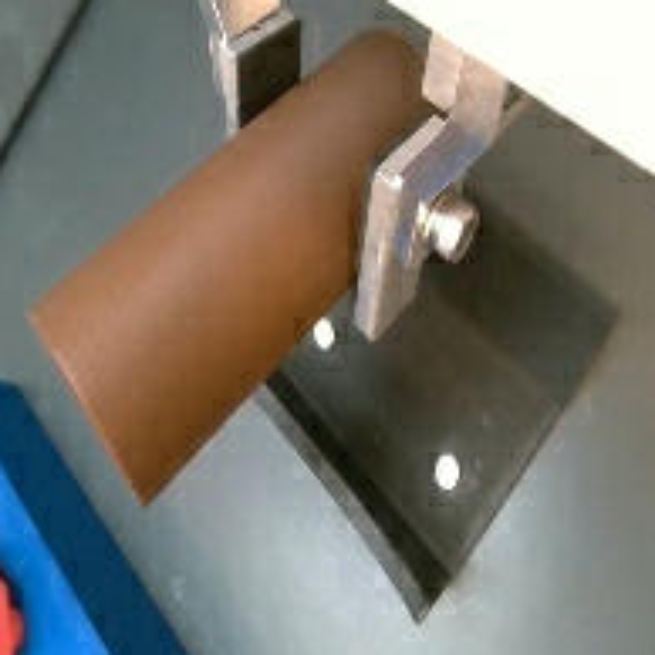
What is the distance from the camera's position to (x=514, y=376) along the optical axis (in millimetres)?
235

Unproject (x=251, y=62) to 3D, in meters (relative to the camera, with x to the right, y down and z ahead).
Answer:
(-0.021, -0.054, 0.144)

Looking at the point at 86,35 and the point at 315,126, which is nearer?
the point at 315,126

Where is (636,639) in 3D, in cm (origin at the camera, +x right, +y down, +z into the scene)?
(12.0, 9.1, 21.1)

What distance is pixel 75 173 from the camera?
352 mm

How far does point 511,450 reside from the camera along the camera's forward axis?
231 millimetres

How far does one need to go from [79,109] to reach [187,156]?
0.10 metres

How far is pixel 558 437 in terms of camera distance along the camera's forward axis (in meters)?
0.23

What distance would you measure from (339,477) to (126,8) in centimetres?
30.2

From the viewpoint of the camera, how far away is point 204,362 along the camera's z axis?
116 mm

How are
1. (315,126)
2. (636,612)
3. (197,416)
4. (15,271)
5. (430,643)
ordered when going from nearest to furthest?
(197,416) < (315,126) < (636,612) < (430,643) < (15,271)

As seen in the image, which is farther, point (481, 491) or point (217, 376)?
point (481, 491)

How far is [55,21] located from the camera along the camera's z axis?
1.196ft

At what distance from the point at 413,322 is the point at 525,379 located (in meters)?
0.05

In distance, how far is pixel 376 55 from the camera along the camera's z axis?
0.15m

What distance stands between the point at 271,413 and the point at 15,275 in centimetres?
24.9

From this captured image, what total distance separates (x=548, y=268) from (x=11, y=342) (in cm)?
33.1

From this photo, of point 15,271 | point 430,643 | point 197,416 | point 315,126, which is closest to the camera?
point 197,416

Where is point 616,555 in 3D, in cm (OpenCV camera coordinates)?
(11.5, 6.9, 21.8)

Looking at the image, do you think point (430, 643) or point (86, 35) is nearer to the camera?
point (430, 643)

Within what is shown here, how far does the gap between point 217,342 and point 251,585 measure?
0.17 m

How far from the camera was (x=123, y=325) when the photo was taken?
0.11 metres

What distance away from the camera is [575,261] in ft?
0.80
